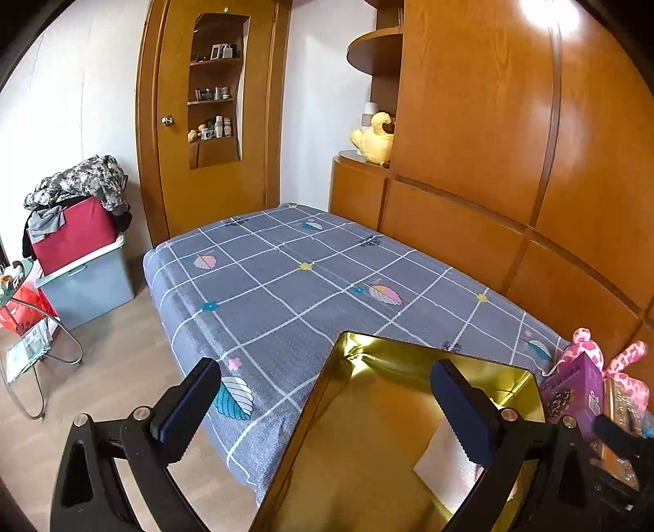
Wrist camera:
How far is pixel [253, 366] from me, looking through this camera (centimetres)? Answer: 29.9 cm
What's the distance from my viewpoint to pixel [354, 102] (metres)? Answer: 1.103 m
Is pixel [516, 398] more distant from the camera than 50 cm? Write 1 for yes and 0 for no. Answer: 0
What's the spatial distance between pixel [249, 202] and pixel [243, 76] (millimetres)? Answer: 979 mm
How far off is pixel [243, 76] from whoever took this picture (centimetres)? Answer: 119.0 cm
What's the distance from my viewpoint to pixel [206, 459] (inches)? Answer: 22.4 in
